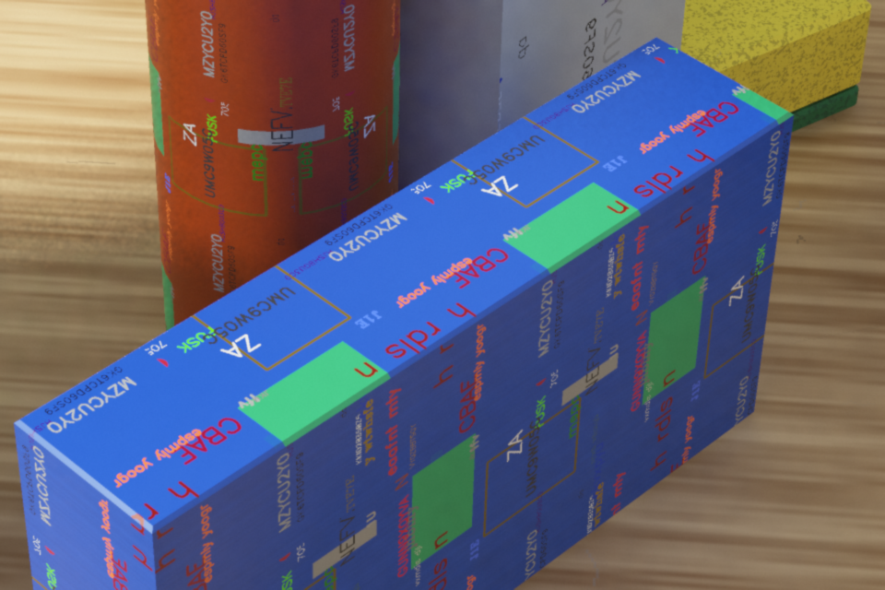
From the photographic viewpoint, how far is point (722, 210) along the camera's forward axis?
1.767ft

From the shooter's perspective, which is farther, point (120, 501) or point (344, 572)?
point (344, 572)

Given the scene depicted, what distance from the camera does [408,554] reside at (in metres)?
0.514

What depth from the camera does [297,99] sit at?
537mm

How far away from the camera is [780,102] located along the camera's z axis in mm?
664

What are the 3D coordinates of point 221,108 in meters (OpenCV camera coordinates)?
(-0.045, -0.038, 0.540)

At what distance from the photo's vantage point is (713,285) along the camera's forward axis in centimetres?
55.2

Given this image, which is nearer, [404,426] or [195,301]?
[404,426]

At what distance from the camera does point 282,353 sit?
1.580ft

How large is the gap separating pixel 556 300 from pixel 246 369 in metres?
0.066

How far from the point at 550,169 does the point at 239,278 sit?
0.268 feet

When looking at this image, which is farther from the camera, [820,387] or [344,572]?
[820,387]

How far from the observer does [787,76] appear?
25.98 inches

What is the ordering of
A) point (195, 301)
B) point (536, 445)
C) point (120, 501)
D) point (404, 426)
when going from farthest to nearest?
point (195, 301), point (536, 445), point (404, 426), point (120, 501)

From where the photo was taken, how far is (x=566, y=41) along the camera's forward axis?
0.581 metres

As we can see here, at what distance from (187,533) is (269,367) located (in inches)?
1.52

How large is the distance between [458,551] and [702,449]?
0.081 m

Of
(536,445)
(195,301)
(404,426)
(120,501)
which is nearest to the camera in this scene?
(120,501)

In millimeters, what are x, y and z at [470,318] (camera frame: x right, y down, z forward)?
(5, 4, 490)

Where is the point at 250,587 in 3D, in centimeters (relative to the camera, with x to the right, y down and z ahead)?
(-3.5, 5.3, 47.8)

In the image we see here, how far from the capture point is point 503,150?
1.734 ft

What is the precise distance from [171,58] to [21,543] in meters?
0.109

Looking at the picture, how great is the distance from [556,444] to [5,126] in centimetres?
20.3
